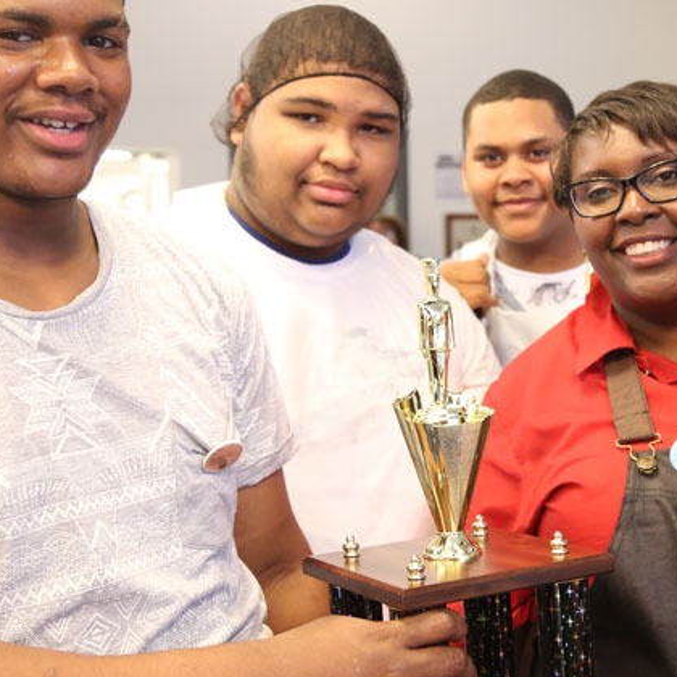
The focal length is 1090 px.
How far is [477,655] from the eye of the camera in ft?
4.27

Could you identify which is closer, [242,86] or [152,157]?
[242,86]

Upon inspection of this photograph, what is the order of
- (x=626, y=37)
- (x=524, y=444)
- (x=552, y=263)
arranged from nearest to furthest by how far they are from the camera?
(x=524, y=444) < (x=552, y=263) < (x=626, y=37)

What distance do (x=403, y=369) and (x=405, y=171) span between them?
15.6ft

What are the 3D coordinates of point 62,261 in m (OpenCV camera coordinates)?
(-0.31, -0.09, 1.22)

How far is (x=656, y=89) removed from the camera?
1.86 m

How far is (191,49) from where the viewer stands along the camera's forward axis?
6.03 m

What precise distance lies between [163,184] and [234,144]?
3870 millimetres

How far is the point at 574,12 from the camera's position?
23.1 feet

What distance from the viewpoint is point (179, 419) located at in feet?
3.95

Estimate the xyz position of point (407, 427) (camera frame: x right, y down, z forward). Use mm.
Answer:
(82, 107, 1322)

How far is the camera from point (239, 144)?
84.8 inches

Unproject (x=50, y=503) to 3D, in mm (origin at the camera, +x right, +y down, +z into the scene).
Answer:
(-285, 163, 1084)

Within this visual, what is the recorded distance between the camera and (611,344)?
1820mm

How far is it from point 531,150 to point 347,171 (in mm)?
916

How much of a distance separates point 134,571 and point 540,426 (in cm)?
86

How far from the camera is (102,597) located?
3.63 feet

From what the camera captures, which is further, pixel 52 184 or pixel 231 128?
pixel 231 128

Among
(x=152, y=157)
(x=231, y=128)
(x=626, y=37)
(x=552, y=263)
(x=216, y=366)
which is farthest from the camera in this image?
(x=626, y=37)

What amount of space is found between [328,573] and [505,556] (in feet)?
0.68

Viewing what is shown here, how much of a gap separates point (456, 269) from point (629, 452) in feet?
3.43

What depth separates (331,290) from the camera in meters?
2.00
